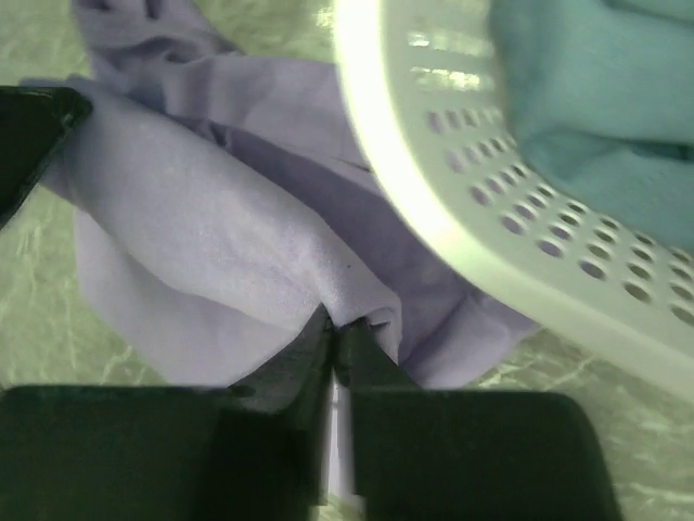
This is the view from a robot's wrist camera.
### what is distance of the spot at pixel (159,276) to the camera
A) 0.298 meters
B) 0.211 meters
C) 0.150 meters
B)

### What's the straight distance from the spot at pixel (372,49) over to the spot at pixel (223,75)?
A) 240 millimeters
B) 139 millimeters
B)

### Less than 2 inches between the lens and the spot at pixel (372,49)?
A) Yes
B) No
B)

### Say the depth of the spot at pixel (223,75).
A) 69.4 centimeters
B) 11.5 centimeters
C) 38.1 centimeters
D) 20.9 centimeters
D)

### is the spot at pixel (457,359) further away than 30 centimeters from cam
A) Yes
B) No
B)

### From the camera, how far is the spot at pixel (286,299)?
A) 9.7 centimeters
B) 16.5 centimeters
B)

